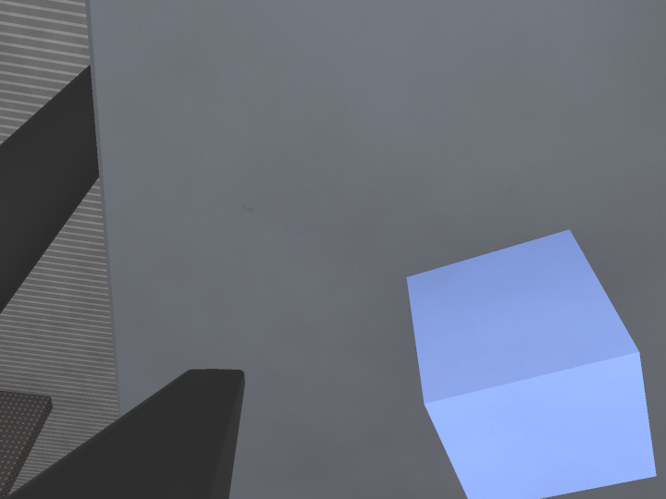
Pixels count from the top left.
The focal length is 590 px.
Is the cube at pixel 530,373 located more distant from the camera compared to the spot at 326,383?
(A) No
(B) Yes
A
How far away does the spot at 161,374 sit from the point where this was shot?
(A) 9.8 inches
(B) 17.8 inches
A
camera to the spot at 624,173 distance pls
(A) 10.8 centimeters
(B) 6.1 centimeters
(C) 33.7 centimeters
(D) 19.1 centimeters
D
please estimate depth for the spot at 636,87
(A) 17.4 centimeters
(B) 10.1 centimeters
A
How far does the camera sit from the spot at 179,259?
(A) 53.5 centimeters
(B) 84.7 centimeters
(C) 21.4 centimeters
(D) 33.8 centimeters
C
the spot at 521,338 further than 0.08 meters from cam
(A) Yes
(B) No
A
